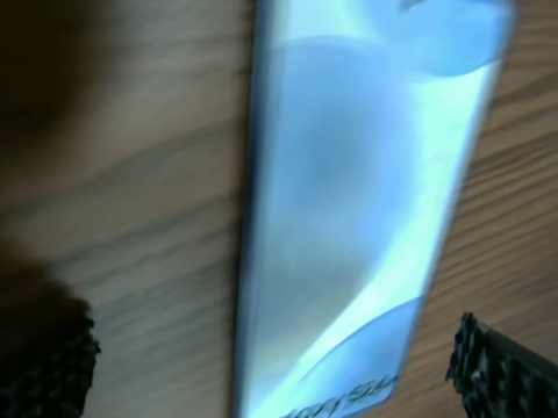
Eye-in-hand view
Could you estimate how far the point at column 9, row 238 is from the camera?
Around 7.8 centimeters.

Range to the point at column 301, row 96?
I'd say 8.8 centimeters.

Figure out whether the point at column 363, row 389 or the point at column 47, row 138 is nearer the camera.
The point at column 47, row 138 sits closer.

